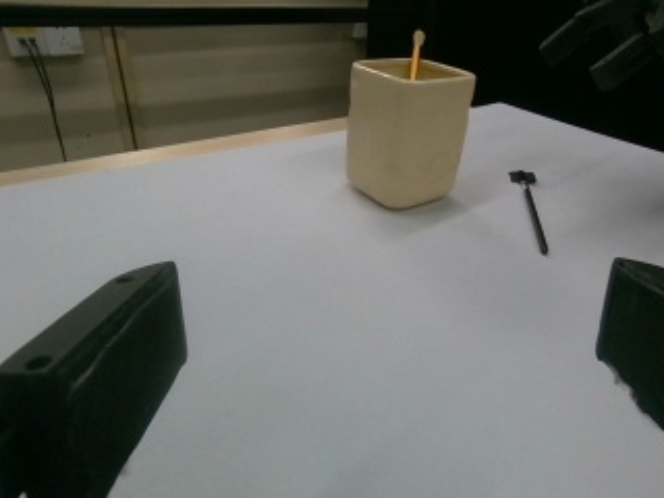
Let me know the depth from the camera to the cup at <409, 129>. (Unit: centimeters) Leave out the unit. 34.2
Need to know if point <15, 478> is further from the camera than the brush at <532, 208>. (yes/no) No
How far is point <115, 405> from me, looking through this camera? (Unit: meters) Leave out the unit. 0.064
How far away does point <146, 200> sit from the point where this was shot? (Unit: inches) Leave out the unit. 15.0
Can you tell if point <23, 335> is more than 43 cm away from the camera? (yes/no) No
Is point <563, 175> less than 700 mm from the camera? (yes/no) Yes
